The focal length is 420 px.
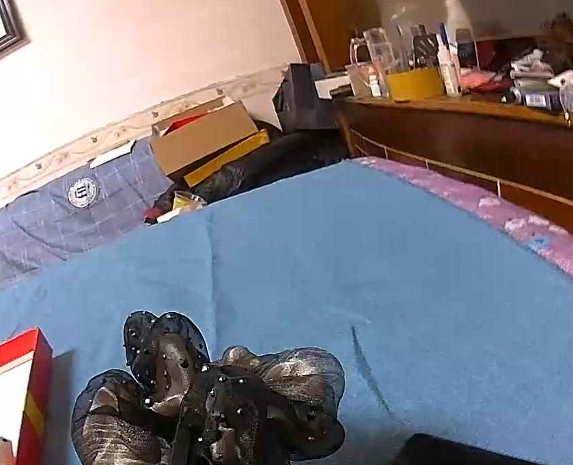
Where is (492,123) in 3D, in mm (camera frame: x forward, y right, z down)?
(542, 298, -169)

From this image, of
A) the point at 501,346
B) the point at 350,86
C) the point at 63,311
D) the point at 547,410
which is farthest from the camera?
the point at 350,86

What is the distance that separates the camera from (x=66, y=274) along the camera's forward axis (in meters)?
0.573

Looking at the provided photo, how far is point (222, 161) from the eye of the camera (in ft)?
4.365

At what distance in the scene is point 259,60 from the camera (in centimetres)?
177.3

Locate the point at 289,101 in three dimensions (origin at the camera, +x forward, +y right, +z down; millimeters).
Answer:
(1529, 22, -496)

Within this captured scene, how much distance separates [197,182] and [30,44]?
113.1 cm

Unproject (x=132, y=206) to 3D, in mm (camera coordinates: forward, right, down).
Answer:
(1542, -582, -114)

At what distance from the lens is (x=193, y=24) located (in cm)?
167.0

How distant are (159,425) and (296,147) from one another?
1.317m

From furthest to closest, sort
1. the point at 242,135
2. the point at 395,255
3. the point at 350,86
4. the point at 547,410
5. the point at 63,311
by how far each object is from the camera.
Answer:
the point at 242,135, the point at 350,86, the point at 63,311, the point at 395,255, the point at 547,410

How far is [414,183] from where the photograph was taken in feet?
1.685

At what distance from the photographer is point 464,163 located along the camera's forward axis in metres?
0.651

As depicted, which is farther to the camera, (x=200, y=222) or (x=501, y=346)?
(x=200, y=222)

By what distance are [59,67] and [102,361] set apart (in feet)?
5.779

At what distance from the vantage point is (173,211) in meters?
1.198

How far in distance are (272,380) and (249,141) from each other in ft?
4.167

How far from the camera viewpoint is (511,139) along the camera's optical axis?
516 millimetres

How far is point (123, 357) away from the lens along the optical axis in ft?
1.044

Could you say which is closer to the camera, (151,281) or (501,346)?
(501,346)

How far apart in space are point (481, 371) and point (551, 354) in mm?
48

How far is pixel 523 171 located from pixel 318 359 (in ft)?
1.716

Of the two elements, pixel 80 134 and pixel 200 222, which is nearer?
pixel 200 222
